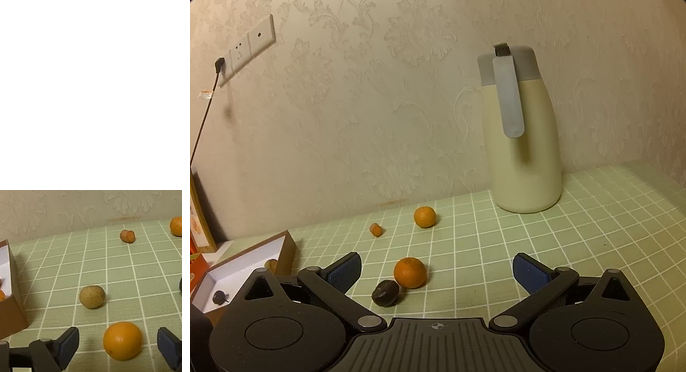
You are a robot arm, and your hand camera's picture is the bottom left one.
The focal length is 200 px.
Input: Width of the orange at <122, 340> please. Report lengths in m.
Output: 0.034 meters.
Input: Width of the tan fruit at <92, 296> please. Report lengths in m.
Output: 0.029 meters.
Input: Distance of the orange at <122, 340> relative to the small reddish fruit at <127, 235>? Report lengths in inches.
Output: 8.8 inches.
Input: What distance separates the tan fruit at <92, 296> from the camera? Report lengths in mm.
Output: 212 millimeters.
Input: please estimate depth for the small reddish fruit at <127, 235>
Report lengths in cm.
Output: 34.0 centimeters.
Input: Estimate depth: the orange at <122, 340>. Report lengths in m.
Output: 0.155 meters.
